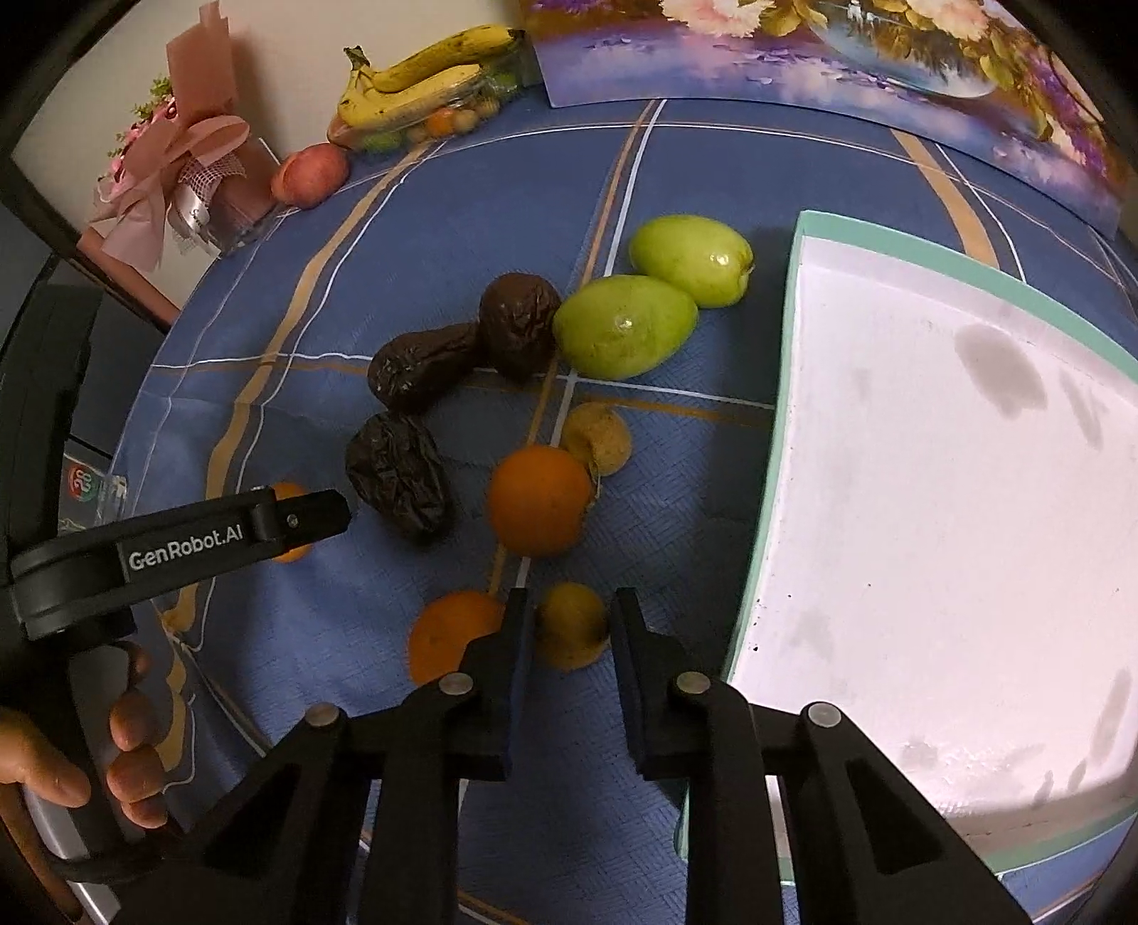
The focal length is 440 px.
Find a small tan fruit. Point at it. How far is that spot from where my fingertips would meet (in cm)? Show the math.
Where the fingertips would meet: at (570, 608), depth ≈ 12.9 cm
Small tan fruit: at (602, 440), depth ≈ 14.2 cm
Ahead = object depth - fingertip depth = 14.2 - 12.9 = 1.3 cm
Right of the fingertips ≈ 1.0 cm
Down from the fingertips ≈ -5.2 cm
Total distance = √(ahead² + right² + down²) = √(1.3² + 1.0² + (-5.2)²) = 5.5 cm
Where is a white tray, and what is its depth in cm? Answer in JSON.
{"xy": [783, 399], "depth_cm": 11.9}
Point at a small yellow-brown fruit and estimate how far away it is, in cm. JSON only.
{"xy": [571, 627], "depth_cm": 12.3}
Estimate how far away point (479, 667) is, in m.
0.086
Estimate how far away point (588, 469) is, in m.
0.141
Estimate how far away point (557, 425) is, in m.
0.168
